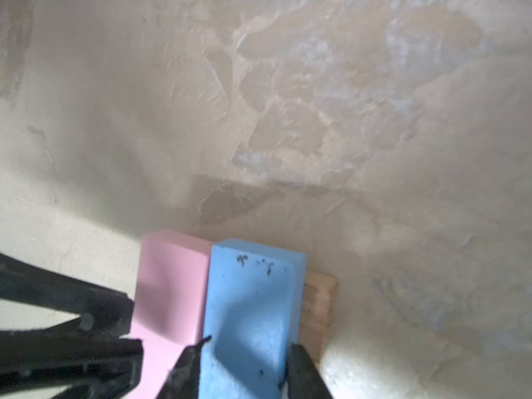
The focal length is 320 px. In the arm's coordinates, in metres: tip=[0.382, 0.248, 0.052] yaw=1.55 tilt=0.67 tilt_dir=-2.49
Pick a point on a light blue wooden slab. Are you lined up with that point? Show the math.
Light blue wooden slab: at (252, 291)
Going straight down, the gripper lands at: (246, 362)
Gap right in the image ≈ 0.003 m
Gap up in the image ≈ 0.021 m
Image right, in the arm's axes = (cos(yaw), sin(yaw)) = (cos(1.55), sin(1.55)) = (0.021, 1.000)
Image up, in the arm's axes = (-sin(yaw), cos(yaw)) = (-1.000, 0.021)
Move = gap right · image right + gap up · image up = 0.003 · (0.021, 1.000) + 0.021 · (-1.000, 0.021) = (-0.021, 0.003) m
Goal = tip + move = (0.382, 0.248) + (-0.021, 0.003) = (0.361, 0.251) m
Distance to move = √((-0.021)² + 0.003²) = 0.021 m
Lined up (within 0.02 m)? 0.021 ≥ 0.02, so no
